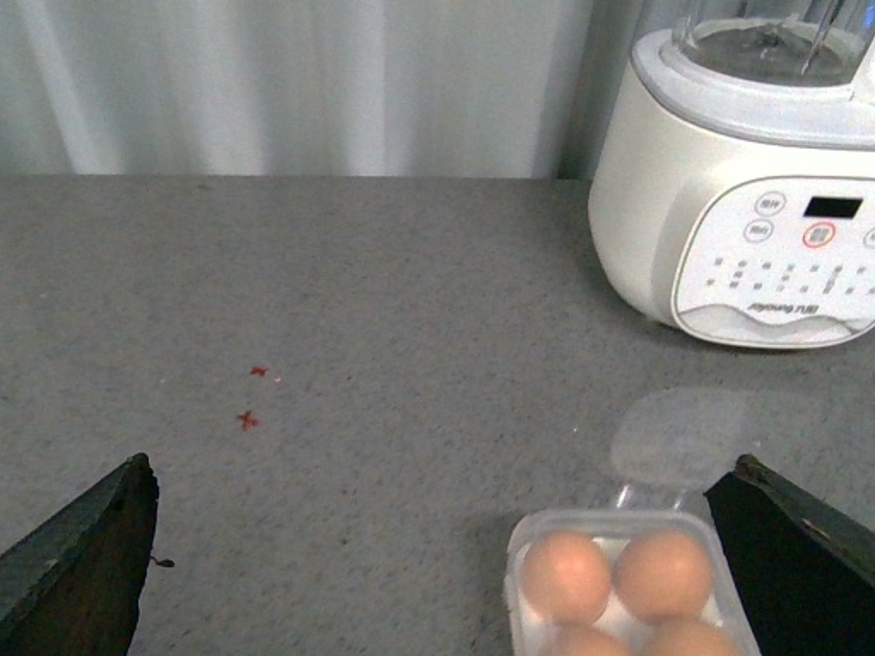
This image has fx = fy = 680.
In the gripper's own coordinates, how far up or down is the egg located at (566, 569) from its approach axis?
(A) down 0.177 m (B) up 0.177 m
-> (A) down 0.177 m
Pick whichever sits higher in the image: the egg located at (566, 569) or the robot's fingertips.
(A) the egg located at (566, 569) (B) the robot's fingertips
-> (B) the robot's fingertips
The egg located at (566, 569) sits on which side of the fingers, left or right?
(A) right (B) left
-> (A) right
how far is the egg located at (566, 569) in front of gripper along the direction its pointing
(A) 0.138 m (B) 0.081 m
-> (A) 0.138 m
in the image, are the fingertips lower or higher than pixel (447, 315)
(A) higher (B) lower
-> (B) lower
